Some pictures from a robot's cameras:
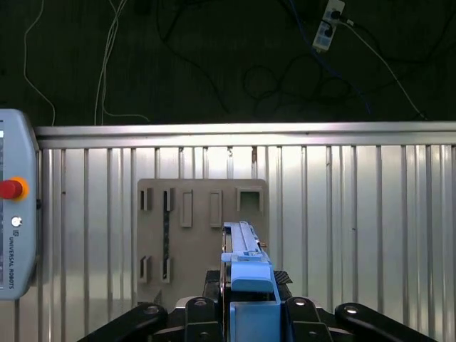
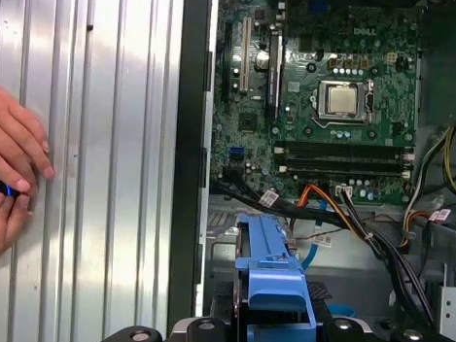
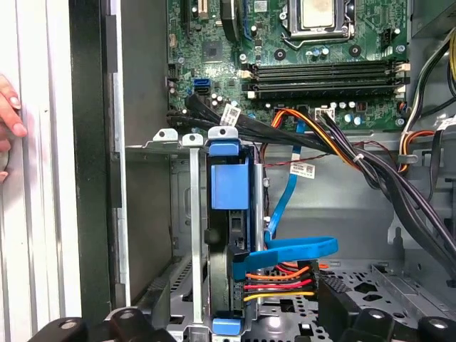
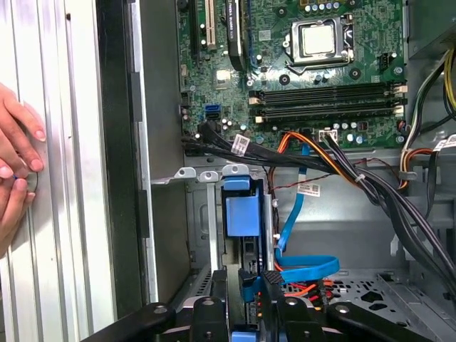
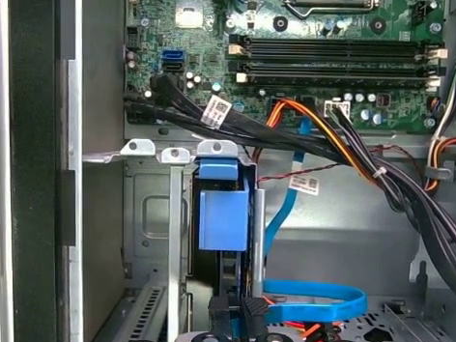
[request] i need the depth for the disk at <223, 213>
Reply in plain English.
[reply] 6.6 inches.
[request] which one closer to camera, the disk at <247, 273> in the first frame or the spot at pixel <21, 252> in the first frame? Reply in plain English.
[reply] Going with the disk at <247, 273> in the first frame.
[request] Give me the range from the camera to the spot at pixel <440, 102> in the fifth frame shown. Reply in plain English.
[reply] The spot at pixel <440, 102> in the fifth frame shown sits about 11.9 inches away.
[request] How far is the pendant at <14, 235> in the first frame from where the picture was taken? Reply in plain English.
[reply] I'd estimate 16.9 inches.
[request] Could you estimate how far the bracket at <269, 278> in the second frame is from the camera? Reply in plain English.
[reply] Somewhere near 4.9 inches.
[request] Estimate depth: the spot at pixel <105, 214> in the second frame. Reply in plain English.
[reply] Approximately 19.2 inches.
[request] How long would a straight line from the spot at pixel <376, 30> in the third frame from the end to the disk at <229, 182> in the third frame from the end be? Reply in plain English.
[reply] I'd say 9.6 inches.
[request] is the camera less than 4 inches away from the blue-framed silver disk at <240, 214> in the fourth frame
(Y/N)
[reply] N
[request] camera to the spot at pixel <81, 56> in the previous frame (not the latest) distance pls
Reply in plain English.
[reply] Depth: 14.8 inches.
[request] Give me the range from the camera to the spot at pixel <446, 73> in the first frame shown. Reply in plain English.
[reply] About 49.8 inches from the camera.
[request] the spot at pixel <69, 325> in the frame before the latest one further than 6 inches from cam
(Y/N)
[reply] Y
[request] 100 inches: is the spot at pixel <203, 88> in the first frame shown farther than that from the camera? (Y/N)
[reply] N
